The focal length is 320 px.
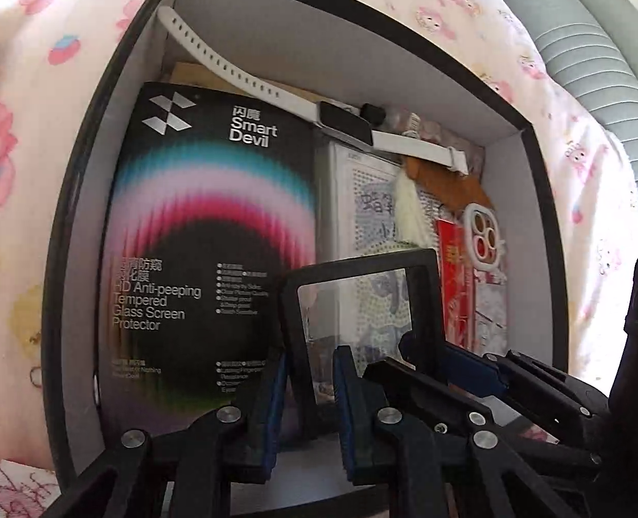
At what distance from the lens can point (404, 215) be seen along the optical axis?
7.81 inches

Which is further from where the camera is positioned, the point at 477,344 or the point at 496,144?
the point at 496,144

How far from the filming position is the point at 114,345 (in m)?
0.11

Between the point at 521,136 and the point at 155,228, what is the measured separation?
29.5cm

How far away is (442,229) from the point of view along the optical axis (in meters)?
0.22

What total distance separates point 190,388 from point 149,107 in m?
0.14

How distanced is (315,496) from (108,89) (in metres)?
0.15

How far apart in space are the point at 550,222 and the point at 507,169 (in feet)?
0.22

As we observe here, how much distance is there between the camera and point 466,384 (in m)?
0.13

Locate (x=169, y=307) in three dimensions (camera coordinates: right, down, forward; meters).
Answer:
(-0.063, 0.020, 0.121)

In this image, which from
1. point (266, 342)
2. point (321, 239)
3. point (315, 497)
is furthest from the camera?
point (321, 239)

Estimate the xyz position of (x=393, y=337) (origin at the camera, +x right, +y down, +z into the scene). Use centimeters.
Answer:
(4.5, 4.7, 18.3)

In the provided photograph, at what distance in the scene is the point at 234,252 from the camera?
0.14 meters

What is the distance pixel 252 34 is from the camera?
14.9cm

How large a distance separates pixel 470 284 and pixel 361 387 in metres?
0.15

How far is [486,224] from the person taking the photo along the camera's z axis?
22.2cm

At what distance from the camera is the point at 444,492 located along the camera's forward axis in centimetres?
4.9

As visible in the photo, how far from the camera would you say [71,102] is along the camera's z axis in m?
0.13

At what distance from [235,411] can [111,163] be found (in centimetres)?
10.8

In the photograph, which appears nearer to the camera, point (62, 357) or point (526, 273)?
point (62, 357)

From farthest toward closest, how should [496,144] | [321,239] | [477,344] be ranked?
[496,144] → [477,344] → [321,239]

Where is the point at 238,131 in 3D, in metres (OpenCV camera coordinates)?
(-0.041, -0.066, 0.150)

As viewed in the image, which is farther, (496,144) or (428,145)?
(496,144)
